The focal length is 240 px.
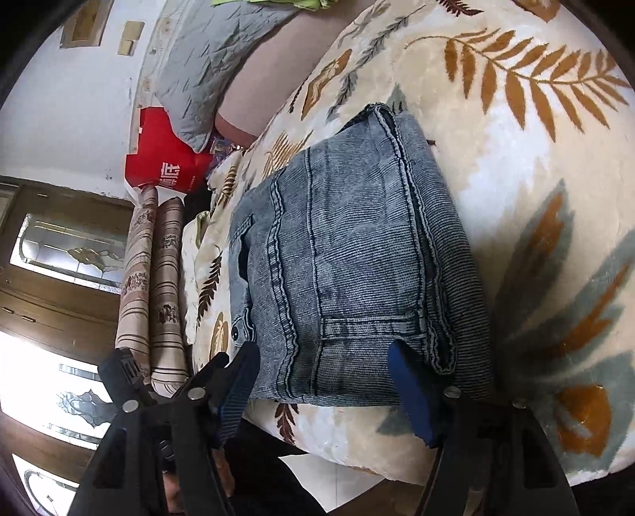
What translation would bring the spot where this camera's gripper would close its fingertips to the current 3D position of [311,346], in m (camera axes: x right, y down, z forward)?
(-0.007, 0.004, 0.016)

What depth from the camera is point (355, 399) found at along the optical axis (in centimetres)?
12.5

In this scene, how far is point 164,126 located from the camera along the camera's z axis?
23.96 inches

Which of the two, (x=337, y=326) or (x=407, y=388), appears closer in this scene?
(x=407, y=388)

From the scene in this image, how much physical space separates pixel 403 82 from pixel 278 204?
0.494 ft

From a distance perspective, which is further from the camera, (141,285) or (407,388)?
(141,285)

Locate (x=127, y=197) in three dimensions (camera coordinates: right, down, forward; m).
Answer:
(-1.221, -0.519, 1.111)

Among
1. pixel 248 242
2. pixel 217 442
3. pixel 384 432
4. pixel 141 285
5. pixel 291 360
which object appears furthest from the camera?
pixel 141 285

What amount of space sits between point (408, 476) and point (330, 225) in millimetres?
159

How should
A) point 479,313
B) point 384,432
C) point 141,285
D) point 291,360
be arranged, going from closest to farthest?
point 479,313
point 384,432
point 291,360
point 141,285

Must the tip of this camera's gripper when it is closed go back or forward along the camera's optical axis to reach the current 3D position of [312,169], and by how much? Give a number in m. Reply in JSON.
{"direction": "forward", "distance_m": 0.031}

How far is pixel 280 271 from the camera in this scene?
166 millimetres

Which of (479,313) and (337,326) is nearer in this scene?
(479,313)

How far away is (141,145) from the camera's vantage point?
0.575 meters

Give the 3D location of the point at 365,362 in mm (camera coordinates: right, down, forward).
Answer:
(23, 44, 124)

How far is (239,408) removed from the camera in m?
0.082

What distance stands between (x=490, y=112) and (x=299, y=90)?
1.617ft

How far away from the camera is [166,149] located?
63.2 cm

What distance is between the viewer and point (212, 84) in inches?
18.33

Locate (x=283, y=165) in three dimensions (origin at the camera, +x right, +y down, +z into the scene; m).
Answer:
(-0.060, -0.178, 0.347)

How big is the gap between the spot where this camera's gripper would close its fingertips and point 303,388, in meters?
0.037

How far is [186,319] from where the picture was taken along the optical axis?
66.4cm

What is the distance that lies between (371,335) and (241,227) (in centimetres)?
16.9

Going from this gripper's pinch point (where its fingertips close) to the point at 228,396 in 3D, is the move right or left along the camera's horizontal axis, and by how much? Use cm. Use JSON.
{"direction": "left", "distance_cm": 3.4}

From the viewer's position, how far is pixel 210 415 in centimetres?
6.7

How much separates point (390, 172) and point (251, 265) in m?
0.128
